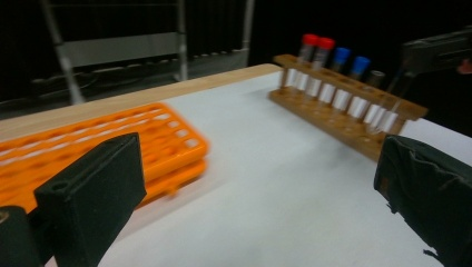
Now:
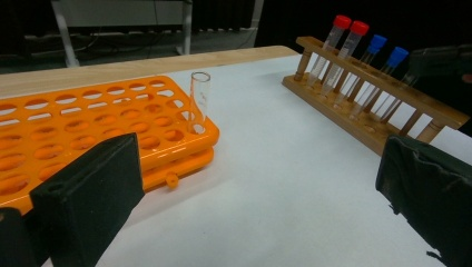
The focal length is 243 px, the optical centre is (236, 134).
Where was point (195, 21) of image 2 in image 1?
[190, 49]
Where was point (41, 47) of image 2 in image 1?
[48, 88]
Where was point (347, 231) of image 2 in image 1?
[329, 220]
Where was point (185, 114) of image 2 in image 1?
[180, 132]
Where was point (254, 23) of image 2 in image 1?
[245, 44]
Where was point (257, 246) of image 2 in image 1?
[249, 238]
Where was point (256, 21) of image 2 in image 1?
[247, 42]
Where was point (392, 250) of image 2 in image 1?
[370, 232]
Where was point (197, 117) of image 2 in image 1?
[191, 133]
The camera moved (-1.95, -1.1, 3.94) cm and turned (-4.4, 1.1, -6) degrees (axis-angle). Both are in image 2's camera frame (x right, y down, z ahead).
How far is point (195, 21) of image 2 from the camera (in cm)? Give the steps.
Same point in image 1: (190, 49)
Lens distortion: small
Corrected for the turn = (190, 49) rotated by (4.4, -1.1, 6) degrees = (194, 22)
Shift in x = 194 − 195 = -1 px, too small to triangulate
Depth ≈ 220.5 cm
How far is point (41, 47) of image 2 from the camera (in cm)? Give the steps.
Same point in image 1: (48, 88)
Lens distortion: small
Corrected for the turn = (48, 88) rotated by (4.4, -1.1, 6) degrees = (43, 47)
Shift in x = 43 − 41 = 2 px, too small to triangulate
Depth ≈ 162.1 cm
